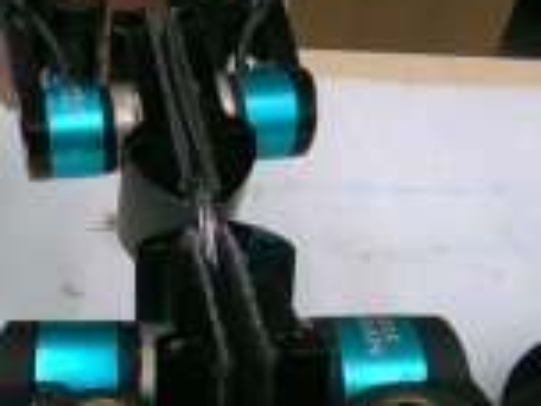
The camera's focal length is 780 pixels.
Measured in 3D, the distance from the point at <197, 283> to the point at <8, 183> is 13.7 inches.
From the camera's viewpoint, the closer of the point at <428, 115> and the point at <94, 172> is the point at <94, 172>.
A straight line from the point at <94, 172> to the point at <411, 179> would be 14.5 inches long.
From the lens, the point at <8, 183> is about 16.2 inches away.
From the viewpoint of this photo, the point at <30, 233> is 15.0 inches away.
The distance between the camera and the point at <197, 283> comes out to 3.6 inches.
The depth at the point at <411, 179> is 18.8 inches.
